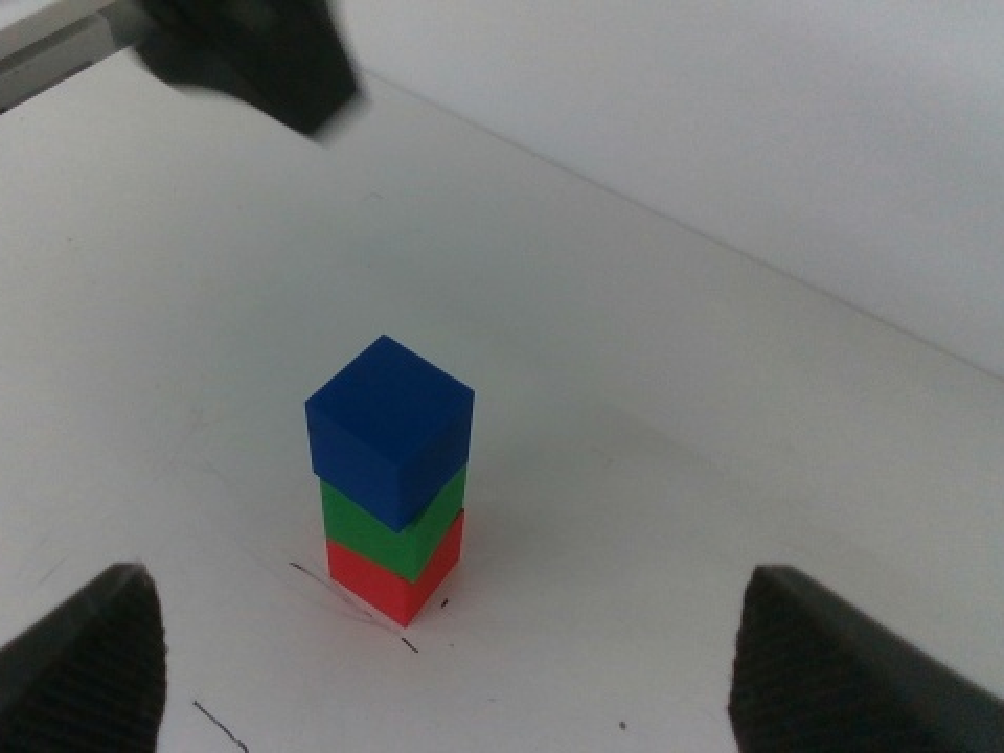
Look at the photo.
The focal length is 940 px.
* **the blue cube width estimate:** 6.9 centimetres.
